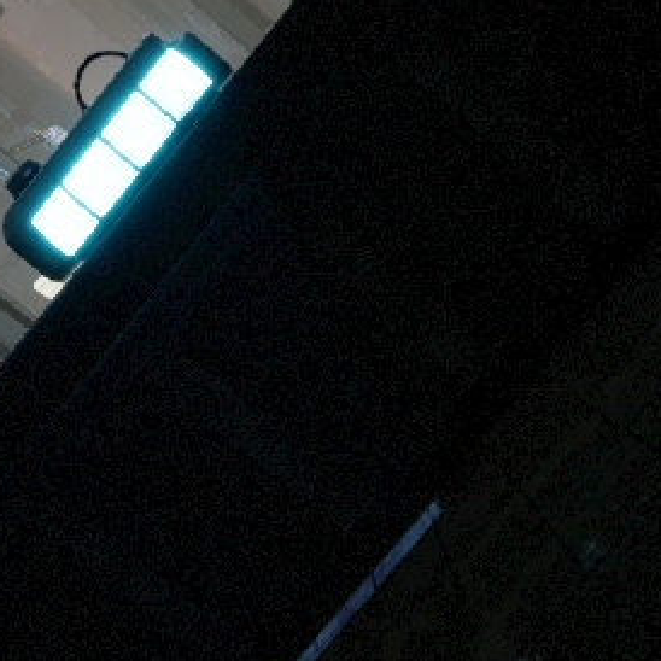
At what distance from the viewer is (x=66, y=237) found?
3.59 meters

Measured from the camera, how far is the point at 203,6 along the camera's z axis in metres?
31.4

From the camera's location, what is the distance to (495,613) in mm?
2595

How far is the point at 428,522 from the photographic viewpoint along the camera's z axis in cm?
359

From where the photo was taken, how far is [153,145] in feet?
11.6

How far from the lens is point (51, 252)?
144 inches

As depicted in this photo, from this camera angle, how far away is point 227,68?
11.8ft

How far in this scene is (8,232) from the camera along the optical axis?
3643 millimetres

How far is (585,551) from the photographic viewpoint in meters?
2.41
